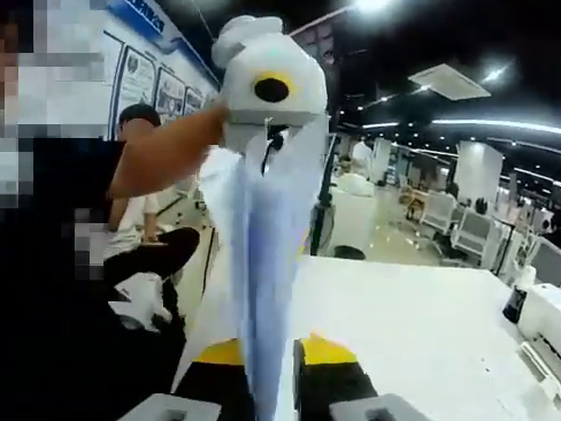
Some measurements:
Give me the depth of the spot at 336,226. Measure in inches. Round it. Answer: Depth: 83 in.
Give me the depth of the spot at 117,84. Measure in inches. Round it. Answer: Depth: 61 in.
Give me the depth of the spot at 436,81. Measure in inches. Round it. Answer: Depth: 96 in.
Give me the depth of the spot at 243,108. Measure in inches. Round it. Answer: Depth: 6 in.
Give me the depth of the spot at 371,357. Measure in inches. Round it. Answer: Depth: 14 in.
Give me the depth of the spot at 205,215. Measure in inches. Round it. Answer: Depth: 121 in.
